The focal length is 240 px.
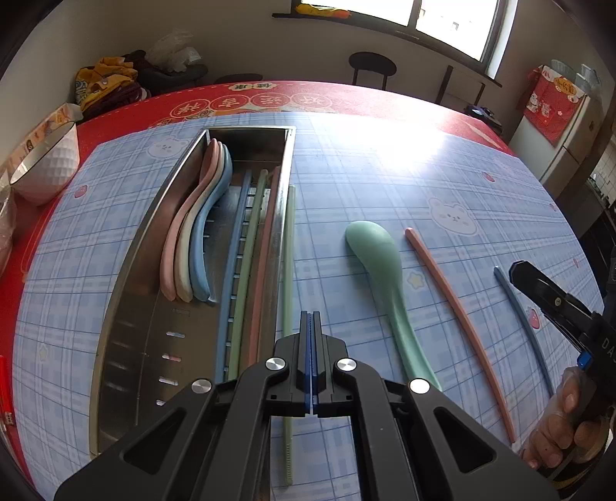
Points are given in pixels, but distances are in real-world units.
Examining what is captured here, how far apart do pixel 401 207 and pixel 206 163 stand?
18.5 cm

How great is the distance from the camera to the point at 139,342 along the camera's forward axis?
0.379 feet

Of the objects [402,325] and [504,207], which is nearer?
[402,325]

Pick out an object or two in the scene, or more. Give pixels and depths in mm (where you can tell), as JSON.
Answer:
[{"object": "green spoon", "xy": [381, 270], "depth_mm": 161}, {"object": "long steel tray", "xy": [134, 248], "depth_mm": 118}, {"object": "pale green chopstick", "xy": [289, 270], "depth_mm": 166}, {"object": "pink chopstick", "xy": [454, 308], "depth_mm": 158}, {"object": "white dimpled bowl", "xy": [50, 166]}, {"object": "blue chopstick", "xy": [525, 321]}]

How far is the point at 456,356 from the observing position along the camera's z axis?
5.48 inches

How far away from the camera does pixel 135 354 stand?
0.109 meters

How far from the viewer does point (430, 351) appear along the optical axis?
0.464 ft

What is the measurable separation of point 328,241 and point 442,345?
0.391 ft

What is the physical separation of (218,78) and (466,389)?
1.275 metres

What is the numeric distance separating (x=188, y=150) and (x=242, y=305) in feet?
0.469

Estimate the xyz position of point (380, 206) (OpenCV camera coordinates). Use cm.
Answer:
(7.1, -4.8, 21.5)

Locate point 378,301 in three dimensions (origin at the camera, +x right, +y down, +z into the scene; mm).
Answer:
(51, 32, 160)

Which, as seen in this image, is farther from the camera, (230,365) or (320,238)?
(320,238)

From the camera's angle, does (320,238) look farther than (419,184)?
No

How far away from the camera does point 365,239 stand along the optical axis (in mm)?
170

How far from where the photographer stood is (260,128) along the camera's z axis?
0.667 ft

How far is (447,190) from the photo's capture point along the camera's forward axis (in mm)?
249

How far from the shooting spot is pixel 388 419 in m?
0.053
